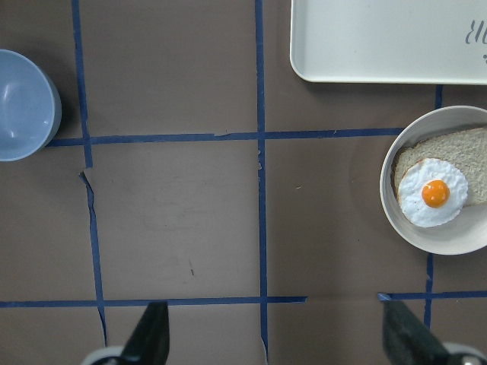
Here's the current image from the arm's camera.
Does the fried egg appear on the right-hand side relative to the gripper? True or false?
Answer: True.
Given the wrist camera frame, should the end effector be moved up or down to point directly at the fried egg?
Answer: up
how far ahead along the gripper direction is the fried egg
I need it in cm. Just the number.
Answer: 30.3
